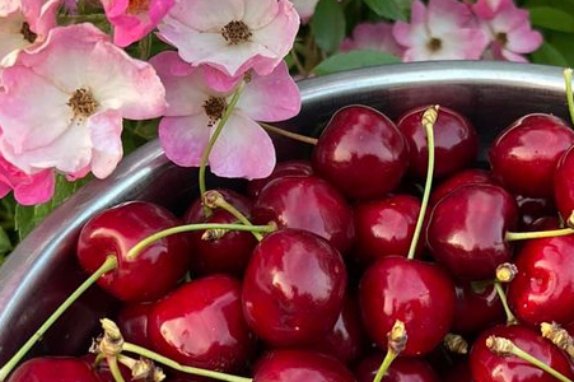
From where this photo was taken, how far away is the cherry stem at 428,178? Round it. About 40 cm.
